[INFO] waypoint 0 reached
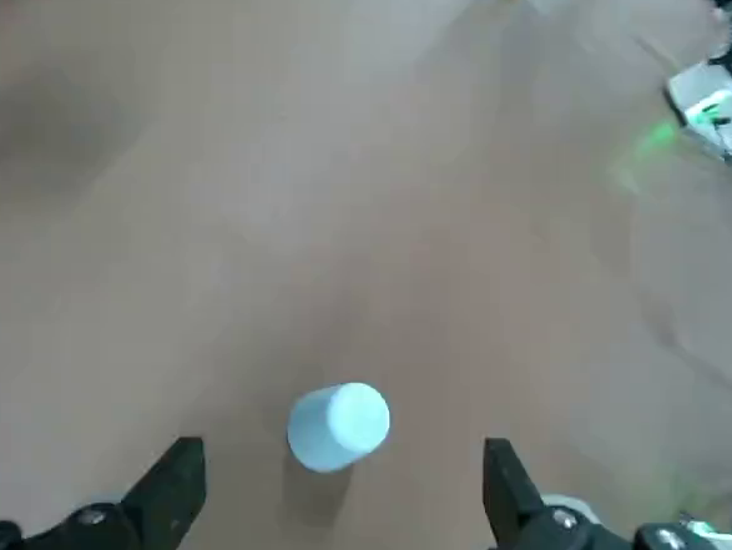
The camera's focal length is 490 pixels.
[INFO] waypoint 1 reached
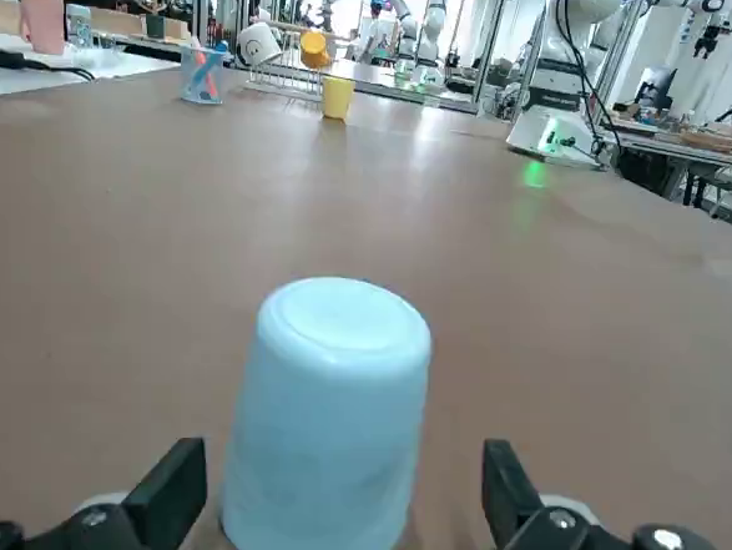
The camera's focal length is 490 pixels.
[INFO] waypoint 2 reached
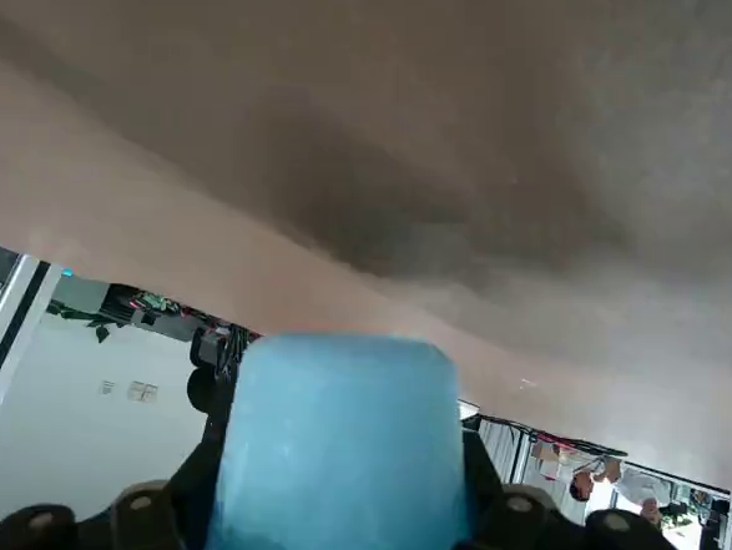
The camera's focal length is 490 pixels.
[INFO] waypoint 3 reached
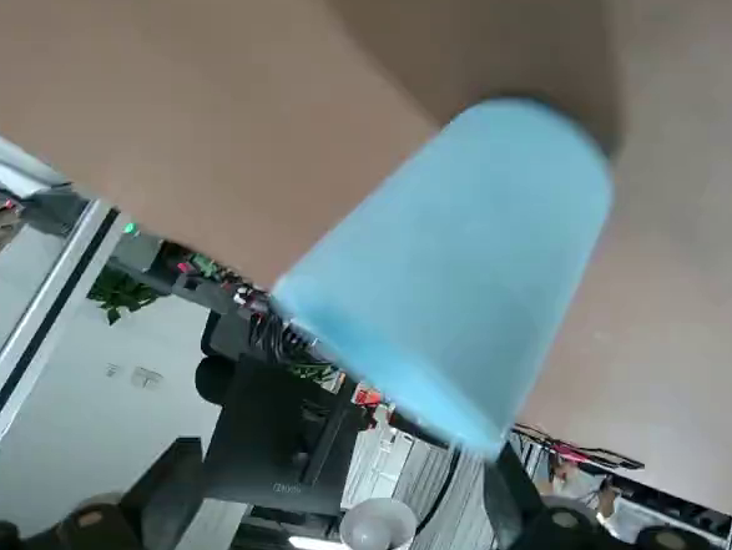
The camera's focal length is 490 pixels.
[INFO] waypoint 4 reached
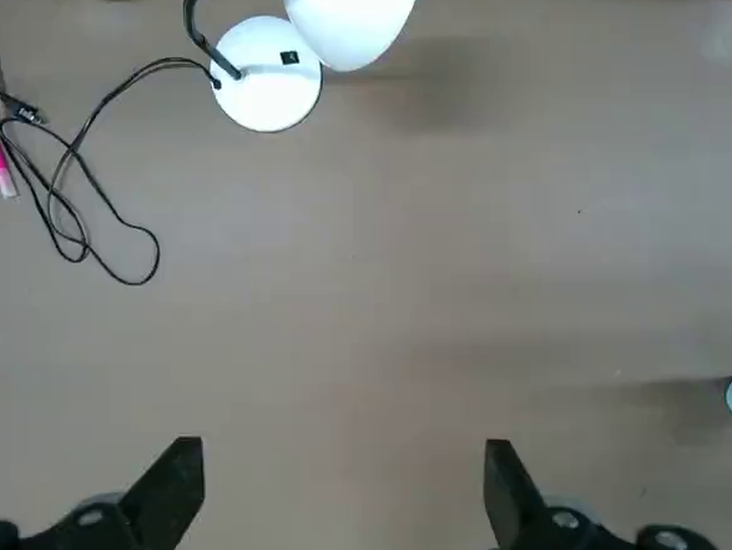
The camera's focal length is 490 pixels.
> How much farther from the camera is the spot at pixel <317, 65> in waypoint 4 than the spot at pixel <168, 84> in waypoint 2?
525 mm
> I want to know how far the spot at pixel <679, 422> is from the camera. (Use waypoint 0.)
Approx. 680 mm
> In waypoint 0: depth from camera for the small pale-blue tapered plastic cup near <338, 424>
Approx. 384 mm
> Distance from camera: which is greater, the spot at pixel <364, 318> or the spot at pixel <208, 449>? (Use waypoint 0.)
The spot at pixel <364, 318>
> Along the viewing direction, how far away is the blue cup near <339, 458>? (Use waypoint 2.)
Approx. 97 mm
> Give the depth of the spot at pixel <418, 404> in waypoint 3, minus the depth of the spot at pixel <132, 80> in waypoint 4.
-502 mm
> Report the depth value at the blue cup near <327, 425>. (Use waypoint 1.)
Approx. 140 mm
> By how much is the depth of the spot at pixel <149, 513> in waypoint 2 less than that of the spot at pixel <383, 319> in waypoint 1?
57 mm
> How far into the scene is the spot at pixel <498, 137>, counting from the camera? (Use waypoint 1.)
Approx. 1334 mm
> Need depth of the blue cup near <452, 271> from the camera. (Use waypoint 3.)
Approx. 113 mm
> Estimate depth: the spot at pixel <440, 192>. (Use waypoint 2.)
Approx. 89 mm
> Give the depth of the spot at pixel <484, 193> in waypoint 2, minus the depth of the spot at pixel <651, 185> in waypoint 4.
-540 mm
